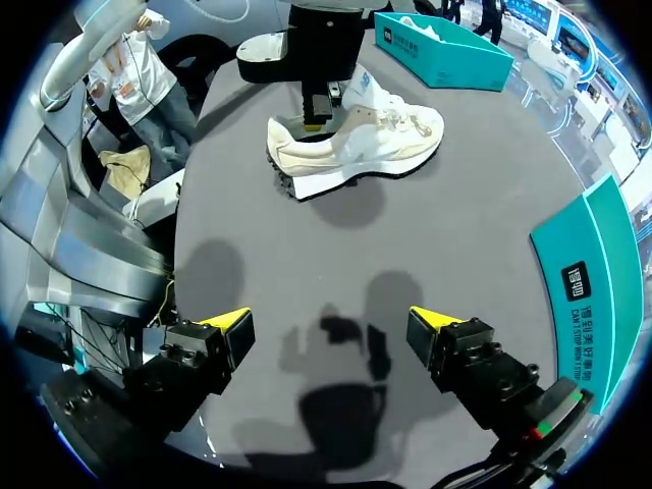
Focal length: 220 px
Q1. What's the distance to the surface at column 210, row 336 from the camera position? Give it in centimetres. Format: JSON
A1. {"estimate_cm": 7.0}

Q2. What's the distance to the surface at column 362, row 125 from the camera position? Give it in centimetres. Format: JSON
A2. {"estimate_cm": 24.3}

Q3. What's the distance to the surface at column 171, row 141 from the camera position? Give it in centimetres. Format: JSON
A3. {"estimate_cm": 95.7}

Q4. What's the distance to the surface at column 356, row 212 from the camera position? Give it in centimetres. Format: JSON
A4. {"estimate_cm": 30.6}

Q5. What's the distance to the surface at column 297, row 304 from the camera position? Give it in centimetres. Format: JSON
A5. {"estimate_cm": 26.9}

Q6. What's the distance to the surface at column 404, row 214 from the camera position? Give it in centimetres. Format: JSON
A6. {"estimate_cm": 29.5}

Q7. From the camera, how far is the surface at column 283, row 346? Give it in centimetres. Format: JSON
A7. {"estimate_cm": 24.9}

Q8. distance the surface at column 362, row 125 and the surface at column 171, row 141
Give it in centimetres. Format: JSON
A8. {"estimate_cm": 130.6}

